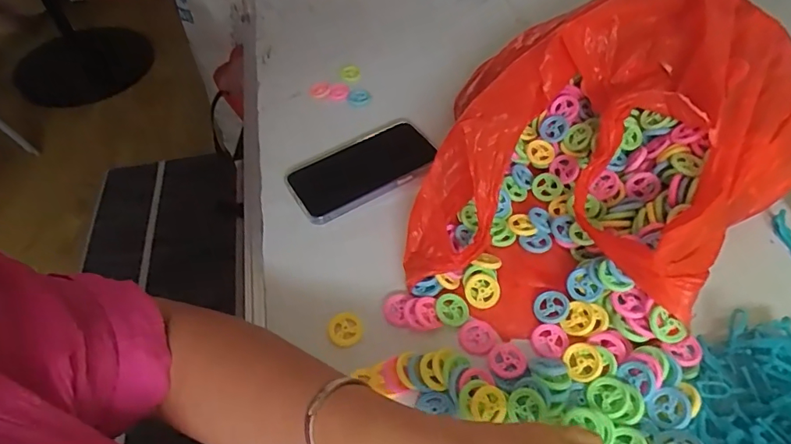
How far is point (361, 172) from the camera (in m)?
0.527
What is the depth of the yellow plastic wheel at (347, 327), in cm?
42.2
